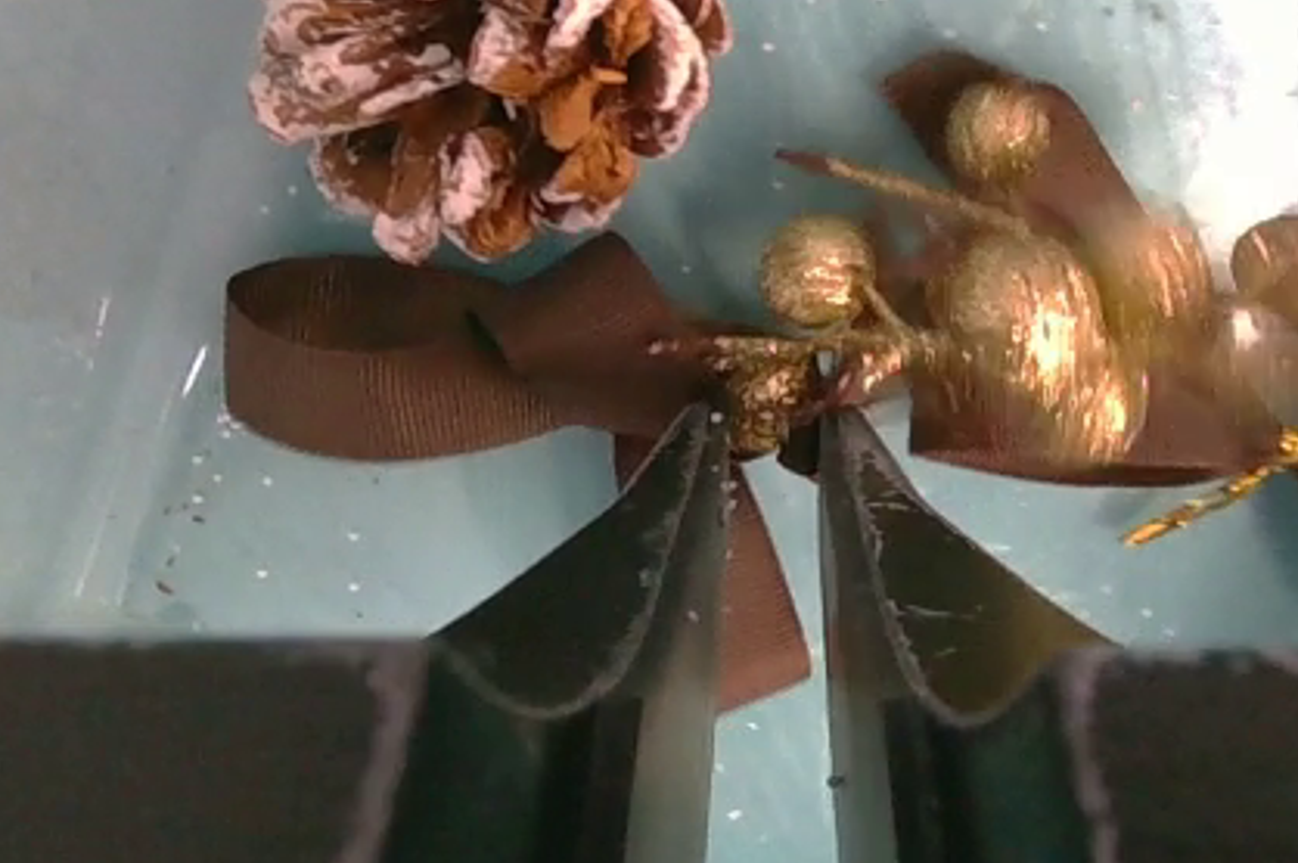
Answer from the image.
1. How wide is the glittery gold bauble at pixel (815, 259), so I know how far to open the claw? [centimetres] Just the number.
1.3
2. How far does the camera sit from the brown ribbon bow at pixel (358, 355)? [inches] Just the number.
5.6
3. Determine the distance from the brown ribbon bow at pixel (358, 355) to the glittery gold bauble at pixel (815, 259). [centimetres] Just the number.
5.4
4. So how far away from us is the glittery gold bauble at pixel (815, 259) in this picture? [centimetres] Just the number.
14.4
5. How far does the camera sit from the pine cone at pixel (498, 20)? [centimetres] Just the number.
10.4
